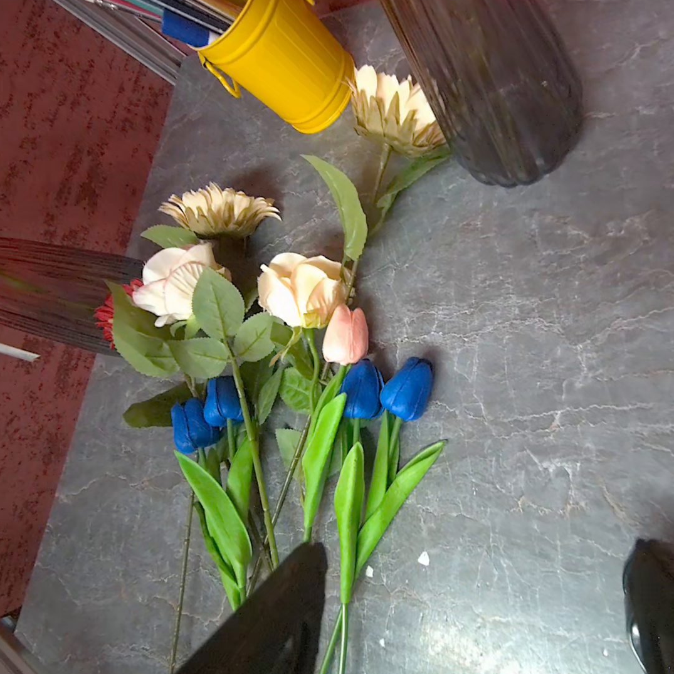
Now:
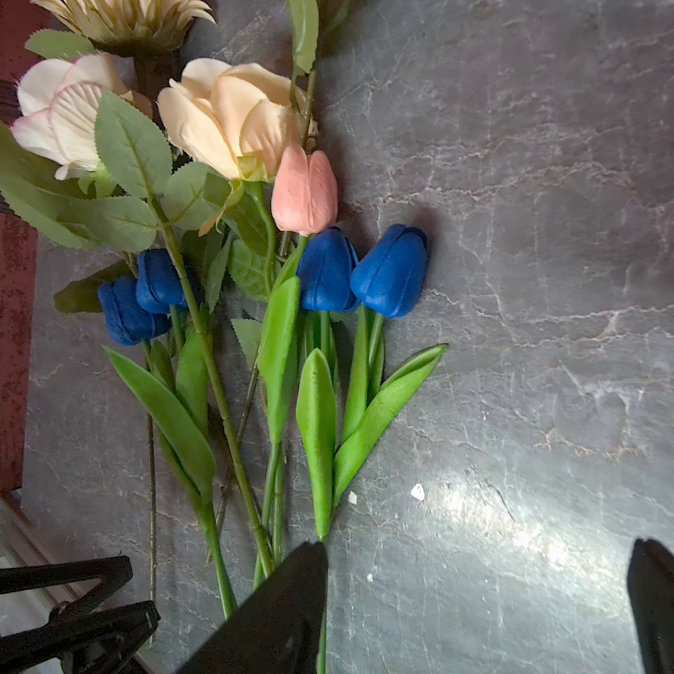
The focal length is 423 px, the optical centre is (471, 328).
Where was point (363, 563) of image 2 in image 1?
[377, 630]
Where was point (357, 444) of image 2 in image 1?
[378, 521]
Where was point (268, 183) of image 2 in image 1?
[319, 329]
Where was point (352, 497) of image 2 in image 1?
[369, 571]
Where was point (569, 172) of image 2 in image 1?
[524, 324]
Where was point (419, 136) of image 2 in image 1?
[426, 299]
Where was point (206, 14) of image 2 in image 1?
[275, 214]
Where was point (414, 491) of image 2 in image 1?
[421, 559]
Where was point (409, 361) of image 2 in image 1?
[418, 454]
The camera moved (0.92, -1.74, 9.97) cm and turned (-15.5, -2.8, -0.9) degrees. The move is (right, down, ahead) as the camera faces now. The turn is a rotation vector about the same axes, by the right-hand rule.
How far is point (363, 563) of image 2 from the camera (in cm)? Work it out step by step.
In image 1: (377, 630)
Lens distortion: small, but non-square pixels can throw off triangulation
Estimated depth ≈ 25.1 cm
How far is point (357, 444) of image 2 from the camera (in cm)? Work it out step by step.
In image 1: (378, 521)
Lens distortion: small, but non-square pixels can throw off triangulation
Estimated depth ≈ 23.2 cm
